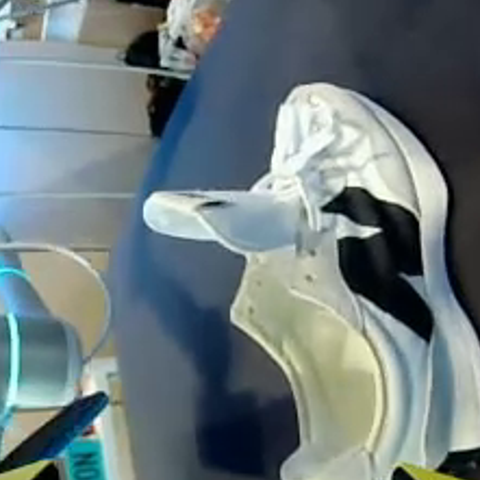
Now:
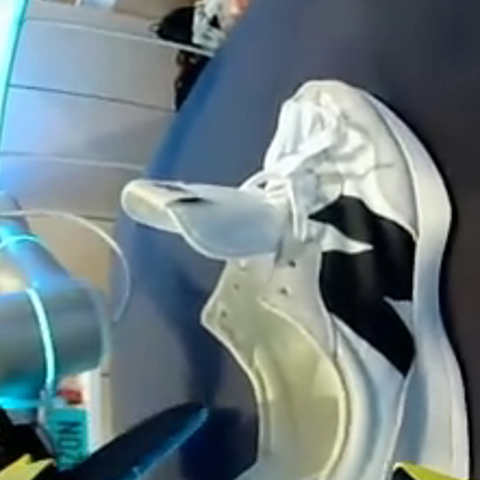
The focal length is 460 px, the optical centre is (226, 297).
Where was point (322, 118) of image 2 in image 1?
[317, 118]
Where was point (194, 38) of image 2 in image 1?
[161, 61]
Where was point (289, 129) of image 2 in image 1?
[290, 131]
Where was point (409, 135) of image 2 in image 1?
[399, 126]
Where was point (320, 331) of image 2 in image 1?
[348, 310]
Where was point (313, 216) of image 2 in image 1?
[324, 208]
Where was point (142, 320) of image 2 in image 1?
[149, 341]
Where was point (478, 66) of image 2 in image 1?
[455, 54]
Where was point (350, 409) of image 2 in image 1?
[385, 377]
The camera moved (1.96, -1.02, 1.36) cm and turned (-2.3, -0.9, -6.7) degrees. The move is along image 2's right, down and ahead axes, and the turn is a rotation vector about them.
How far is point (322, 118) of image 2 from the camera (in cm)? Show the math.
Same point in image 1: (317, 118)
Lens distortion: too large to triangulate
Depth by eye ≈ 24.9 cm
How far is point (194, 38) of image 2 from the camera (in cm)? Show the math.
Same point in image 1: (161, 61)
Lens distortion: too large to triangulate
Depth by eye ≈ 237.2 cm
